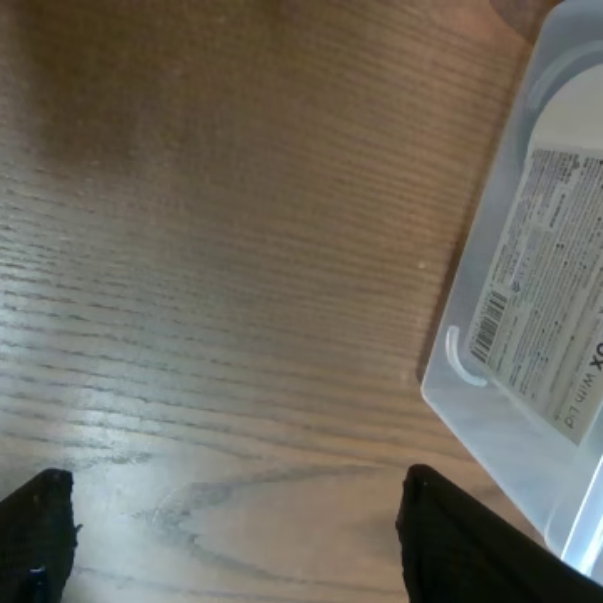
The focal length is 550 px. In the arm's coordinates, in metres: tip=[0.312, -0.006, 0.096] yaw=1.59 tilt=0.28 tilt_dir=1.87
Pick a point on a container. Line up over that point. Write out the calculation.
Container: pixel (565, 471)
Where the gripper would land: (147, 289)
Offset right in the picture ~ 0.100 m
Offset up in the picture ~ -0.030 m
Picture right, in the arm's axes = (cos(yaw), sin(yaw)) = (cos(1.59), sin(1.59)) = (-0.019, 1.000)
Picture up, in the arm's axes = (-sin(yaw), cos(yaw)) = (-1.000, -0.019)
Move = offset right * picture right + offset up * picture up = 0.100 * (-0.019, 1.000) + (-0.030) * (-1.000, -0.019) = (0.028, 0.101) m
Goal = tip + move = (0.312, -0.006) + (0.028, 0.101) = (0.340, 0.095) m
Distance to move = sqrt(0.028**2 + 0.101**2) = 0.105 m
Lined up before moving (within 0.02 m)? 0.105 >= 0.02, so no
